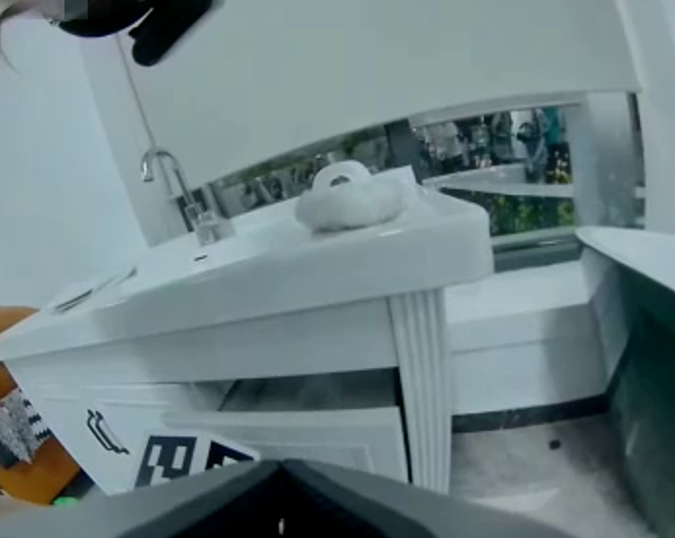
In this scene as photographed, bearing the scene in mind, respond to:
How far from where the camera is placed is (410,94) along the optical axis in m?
0.758

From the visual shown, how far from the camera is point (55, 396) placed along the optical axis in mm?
427

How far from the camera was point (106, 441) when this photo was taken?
43.4cm

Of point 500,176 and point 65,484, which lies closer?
point 65,484

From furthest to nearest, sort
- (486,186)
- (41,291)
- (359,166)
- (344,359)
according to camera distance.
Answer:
(486,186)
(41,291)
(359,166)
(344,359)

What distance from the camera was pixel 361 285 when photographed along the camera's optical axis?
0.218 meters

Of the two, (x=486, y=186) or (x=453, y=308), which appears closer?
(x=453, y=308)

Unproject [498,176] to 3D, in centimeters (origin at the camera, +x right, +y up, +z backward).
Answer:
(75.7, 44.0, -132.6)

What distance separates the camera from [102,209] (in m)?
0.771

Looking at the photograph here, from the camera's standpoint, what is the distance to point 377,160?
108.7 cm

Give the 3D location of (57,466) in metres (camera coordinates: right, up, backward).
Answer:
(-0.973, -0.688, -0.615)

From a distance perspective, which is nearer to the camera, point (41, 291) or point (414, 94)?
point (414, 94)

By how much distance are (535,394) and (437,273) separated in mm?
893

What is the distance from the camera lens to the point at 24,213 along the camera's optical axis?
813mm

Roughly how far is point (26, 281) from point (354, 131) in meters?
1.565

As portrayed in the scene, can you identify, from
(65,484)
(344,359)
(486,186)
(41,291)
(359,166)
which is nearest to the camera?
(344,359)

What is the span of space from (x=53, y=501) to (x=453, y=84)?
1867mm

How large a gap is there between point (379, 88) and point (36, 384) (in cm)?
114.4

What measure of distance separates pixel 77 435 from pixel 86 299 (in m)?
0.362

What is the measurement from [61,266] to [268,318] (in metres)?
1.180

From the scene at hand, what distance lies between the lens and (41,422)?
0.625 m

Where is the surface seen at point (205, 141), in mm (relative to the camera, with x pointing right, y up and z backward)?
(-403, 417, -852)

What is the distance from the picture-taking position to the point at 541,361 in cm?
76.4
